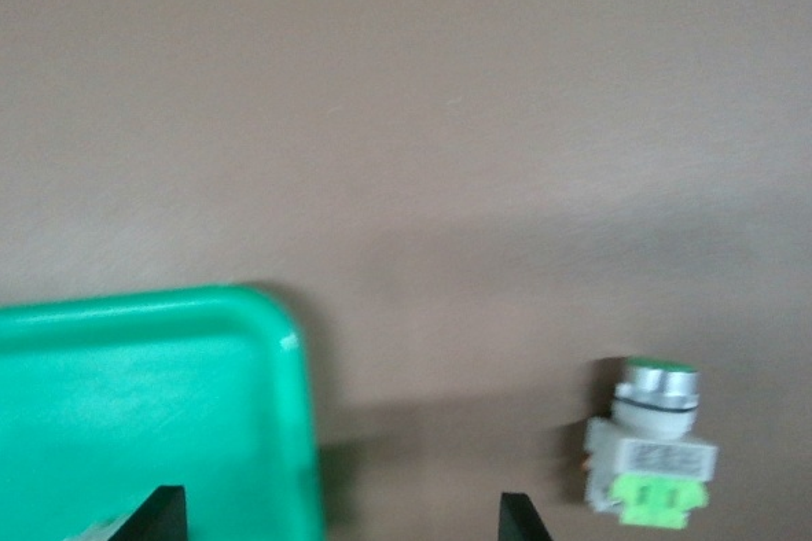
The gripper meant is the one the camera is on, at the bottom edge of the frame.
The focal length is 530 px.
For the arm to point straight at the green button located at (x=654, y=453), its up/down shift in the gripper's own frame is 0.009 m up.
The left-right offset of the green button located at (x=654, y=453) with respect to the end effector is 0.115 m right.
Projected onto the approach axis, the distance from the fingertips to the green button located at (x=654, y=453) comes to 0.037 m.
